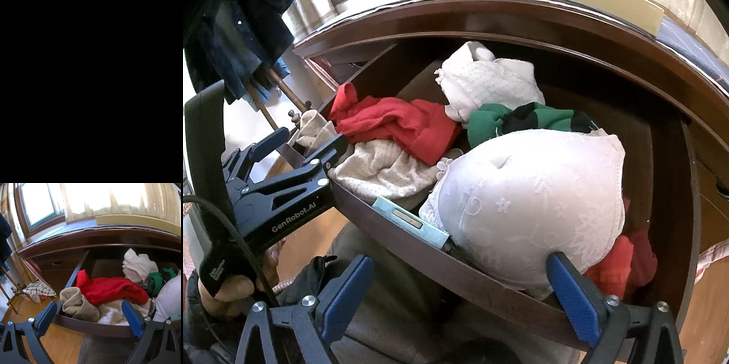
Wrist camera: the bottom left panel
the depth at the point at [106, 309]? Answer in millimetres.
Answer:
Approx. 144 mm
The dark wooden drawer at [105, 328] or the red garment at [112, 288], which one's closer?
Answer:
The dark wooden drawer
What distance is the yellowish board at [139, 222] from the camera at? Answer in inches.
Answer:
Approx. 7.0 in
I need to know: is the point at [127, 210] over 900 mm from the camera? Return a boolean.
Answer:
False
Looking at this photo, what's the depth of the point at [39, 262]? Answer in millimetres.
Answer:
Approx. 397 mm
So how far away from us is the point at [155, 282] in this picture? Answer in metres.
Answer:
Approx. 0.155 m
